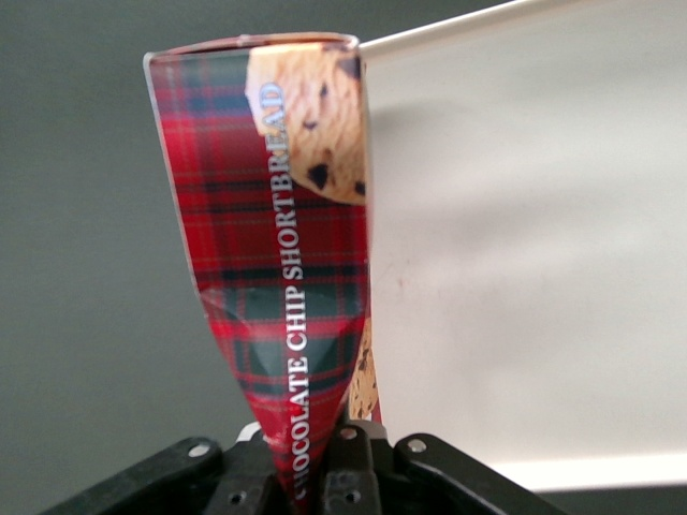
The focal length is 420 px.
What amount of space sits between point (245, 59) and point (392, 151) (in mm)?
169

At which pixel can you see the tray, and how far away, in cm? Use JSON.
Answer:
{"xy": [536, 268], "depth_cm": 24.2}

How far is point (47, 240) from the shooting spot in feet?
0.969

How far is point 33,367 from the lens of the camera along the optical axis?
322 millimetres

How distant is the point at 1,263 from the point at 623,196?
0.416 metres

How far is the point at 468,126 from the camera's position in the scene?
9.11 inches

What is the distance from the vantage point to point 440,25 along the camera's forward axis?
223mm

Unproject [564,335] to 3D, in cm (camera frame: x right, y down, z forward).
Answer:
(13.0, 4.3, 24.7)

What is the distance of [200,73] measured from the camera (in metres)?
0.081

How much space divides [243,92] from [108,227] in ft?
0.815

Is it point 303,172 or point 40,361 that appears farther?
point 40,361

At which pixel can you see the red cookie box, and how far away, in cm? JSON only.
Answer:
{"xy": [279, 248], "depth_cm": 9.0}

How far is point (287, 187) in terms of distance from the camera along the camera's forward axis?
0.087 meters

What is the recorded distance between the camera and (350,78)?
8.1 cm

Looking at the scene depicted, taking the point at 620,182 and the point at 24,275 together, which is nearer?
the point at 620,182

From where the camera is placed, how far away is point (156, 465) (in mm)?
102

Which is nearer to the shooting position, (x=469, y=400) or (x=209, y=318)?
(x=209, y=318)

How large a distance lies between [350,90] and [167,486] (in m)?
0.096

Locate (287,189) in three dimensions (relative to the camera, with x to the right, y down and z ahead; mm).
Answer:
(-12, -15, 87)
